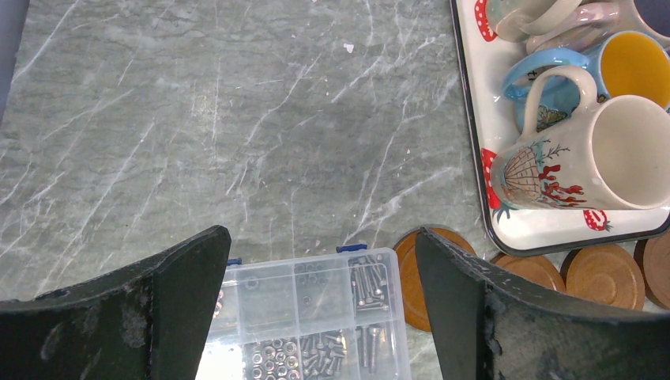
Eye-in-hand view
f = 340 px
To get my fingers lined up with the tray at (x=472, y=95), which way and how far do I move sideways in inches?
Maybe 6.5 inches to the right.
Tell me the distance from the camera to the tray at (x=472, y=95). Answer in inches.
15.6 inches.
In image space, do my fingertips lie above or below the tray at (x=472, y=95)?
The fingertips appear below the tray at (x=472, y=95) in the photo.
